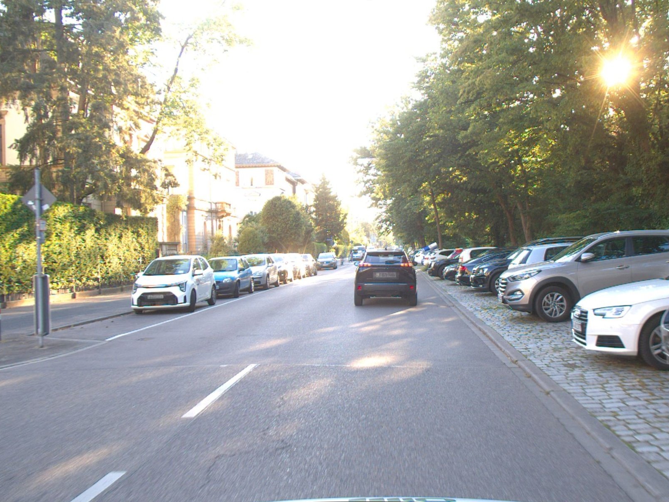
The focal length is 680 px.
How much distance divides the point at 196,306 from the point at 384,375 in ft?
35.5

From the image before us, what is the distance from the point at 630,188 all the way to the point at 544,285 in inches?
514

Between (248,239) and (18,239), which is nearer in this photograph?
(18,239)

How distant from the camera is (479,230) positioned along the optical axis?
4611 centimetres

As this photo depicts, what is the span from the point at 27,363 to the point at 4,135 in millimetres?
30444

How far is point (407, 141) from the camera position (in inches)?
1550

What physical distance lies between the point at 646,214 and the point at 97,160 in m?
20.1

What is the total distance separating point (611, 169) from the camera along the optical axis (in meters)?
24.5

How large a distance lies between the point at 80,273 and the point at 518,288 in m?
17.3

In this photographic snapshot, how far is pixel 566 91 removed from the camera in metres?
22.0

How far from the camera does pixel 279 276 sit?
3153cm

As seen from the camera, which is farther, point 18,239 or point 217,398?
point 18,239

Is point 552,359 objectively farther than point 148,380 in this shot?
Yes

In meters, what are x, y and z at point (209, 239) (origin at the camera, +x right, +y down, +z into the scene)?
(-11.61, -1.02, 63.45)

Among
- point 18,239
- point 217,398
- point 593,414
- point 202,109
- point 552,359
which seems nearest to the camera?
point 593,414

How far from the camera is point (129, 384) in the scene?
8315mm

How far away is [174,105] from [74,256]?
35.0ft

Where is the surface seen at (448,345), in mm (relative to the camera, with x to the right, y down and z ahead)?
(1890, 1501, 11178)

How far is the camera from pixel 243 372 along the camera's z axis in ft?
28.7

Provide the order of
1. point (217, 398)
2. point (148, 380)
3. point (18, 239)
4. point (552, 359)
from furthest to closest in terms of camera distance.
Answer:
1. point (18, 239)
2. point (552, 359)
3. point (148, 380)
4. point (217, 398)

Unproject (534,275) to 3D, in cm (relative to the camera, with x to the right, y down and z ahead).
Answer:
(397, 47, 1323)

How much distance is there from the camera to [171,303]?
1804cm

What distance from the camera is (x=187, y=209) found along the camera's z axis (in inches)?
2341
